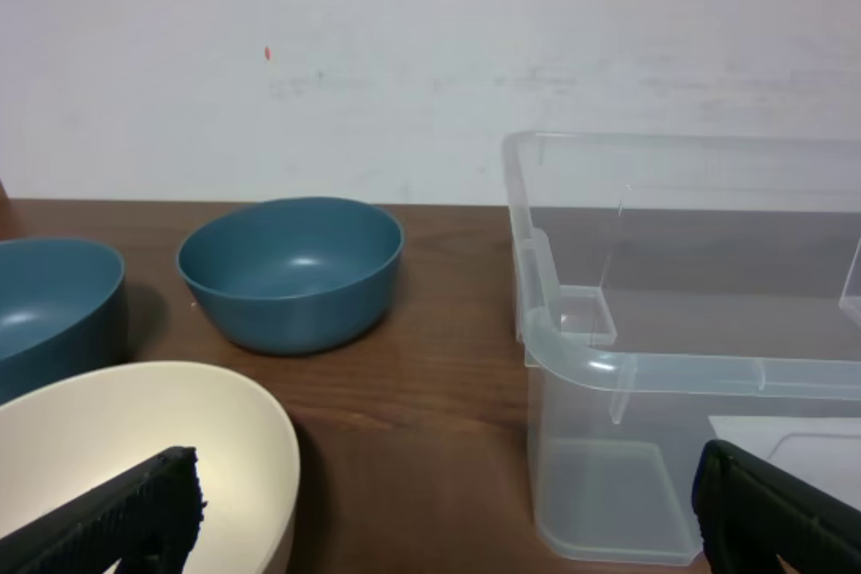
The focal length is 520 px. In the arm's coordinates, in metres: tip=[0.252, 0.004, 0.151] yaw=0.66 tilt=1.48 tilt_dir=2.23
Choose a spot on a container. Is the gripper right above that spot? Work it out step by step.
Container: pixel (729, 262)
Spot straight below the gripper: below the image
Gap right in the image ~ 0.242 m
Gap up in the image ~ 0.307 m
Image right, in the arm's axes = (cos(yaw), sin(yaw)) = (cos(0.66), sin(0.66)) = (0.790, 0.613)
Image up, in the arm's axes = (-sin(yaw), cos(yaw)) = (-0.613, 0.790)
Move = gap right * image right + gap up * image up = 0.242 * (0.790, 0.613) + 0.307 * (-0.613, 0.790) = (0.003, 0.391) m
Target = tip + move = (0.252, 0.004) + (0.003, 0.391) = (0.255, 0.395) m
Length of the move = sqrt(0.003**2 + 0.391**2) = 0.391 m
Lined up (within 0.02 m)? 0.391 >= 0.02, so no
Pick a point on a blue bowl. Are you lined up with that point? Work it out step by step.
Blue bowl: pixel (290, 263)
Spot straight below the gripper: below the image
Gap right in the image ~ -0.128 m
Gap up in the image ~ 0.347 m
Image right, in the arm's axes = (cos(yaw), sin(yaw)) = (cos(0.66), sin(0.66)) = (0.790, 0.613)
Image up, in the arm's axes = (-sin(yaw), cos(yaw)) = (-0.613, 0.790)
Move = gap right * image right + gap up * image up = -0.128 * (0.790, 0.613) + 0.347 * (-0.613, 0.790) = (-0.314, 0.196) m
Target = tip + move = (0.252, 0.004) + (-0.314, 0.196) = (-0.062, 0.200) m
Length of the move = sqrt((-0.314)**2 + 0.196**2) = 0.370 m
Lined up (within 0.02 m)? 0.370 >= 0.02, so no
